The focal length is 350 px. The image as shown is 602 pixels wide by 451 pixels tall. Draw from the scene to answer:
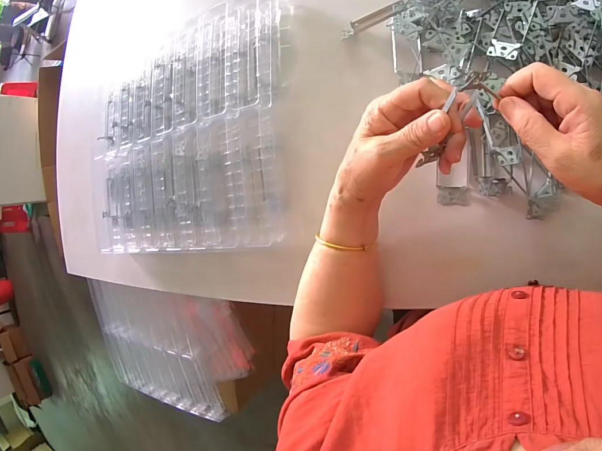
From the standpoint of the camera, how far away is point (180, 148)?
0.494 metres

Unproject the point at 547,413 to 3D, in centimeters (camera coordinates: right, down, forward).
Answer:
(15.2, 13.3, 16.9)

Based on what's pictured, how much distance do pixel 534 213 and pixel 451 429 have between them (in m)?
0.234

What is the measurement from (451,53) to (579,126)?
17.3 centimetres

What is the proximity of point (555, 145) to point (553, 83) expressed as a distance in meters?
0.047

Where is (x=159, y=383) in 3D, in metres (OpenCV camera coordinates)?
(-0.395, 0.403, 0.804)

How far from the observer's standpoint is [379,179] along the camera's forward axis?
297 millimetres

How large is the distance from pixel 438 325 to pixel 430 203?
0.163 meters

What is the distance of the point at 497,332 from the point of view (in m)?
0.237

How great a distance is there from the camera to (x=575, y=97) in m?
0.175

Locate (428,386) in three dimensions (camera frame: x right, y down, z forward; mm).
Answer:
(86, 121, 228)

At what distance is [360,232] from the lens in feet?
1.152

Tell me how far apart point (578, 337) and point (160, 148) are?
57.5 cm

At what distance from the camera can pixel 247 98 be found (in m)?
0.436

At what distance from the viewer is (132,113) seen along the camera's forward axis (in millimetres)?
543

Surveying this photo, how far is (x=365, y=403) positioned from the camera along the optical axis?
0.262 metres

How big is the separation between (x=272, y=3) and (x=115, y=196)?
1.399ft

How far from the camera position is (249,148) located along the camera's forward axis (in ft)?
1.454
